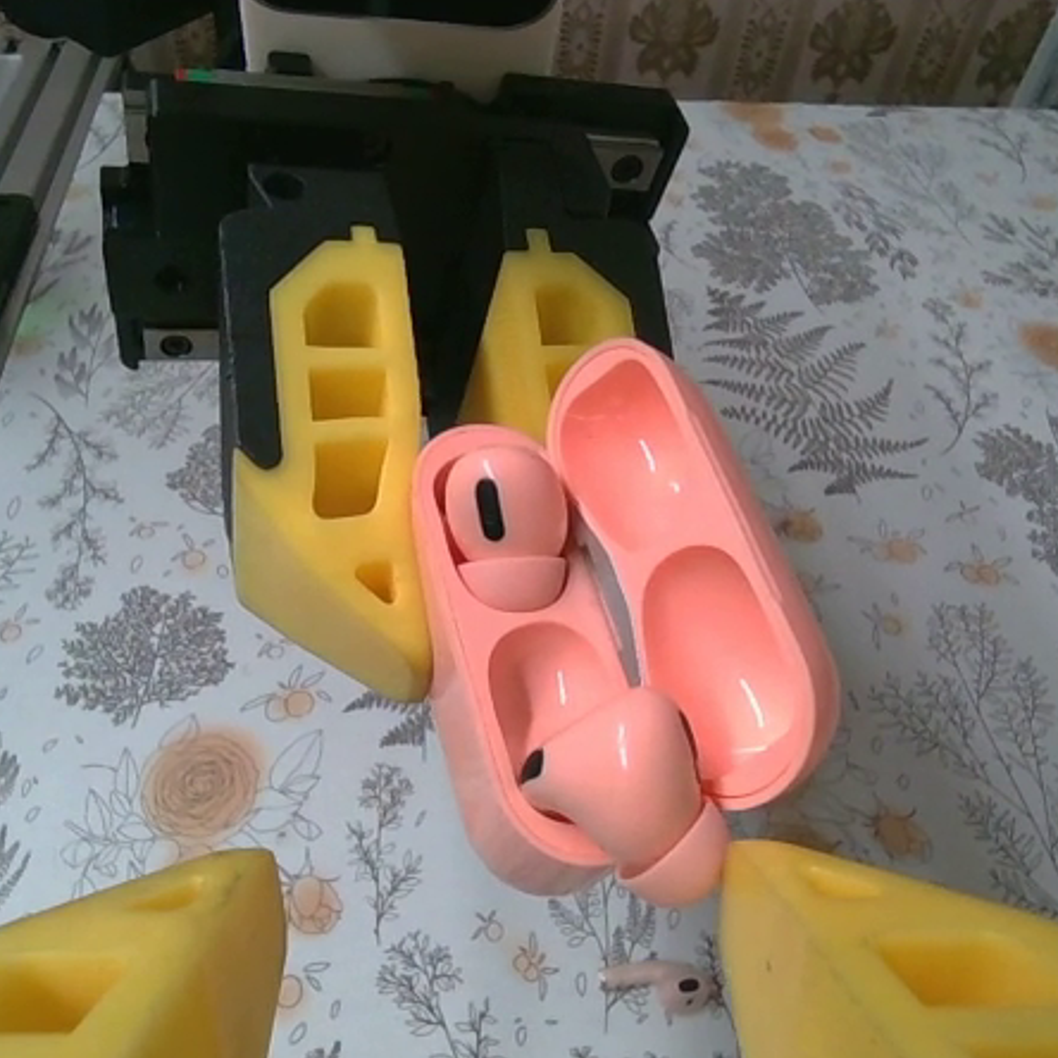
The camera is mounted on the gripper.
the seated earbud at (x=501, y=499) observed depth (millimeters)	112
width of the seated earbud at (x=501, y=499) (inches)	0.6
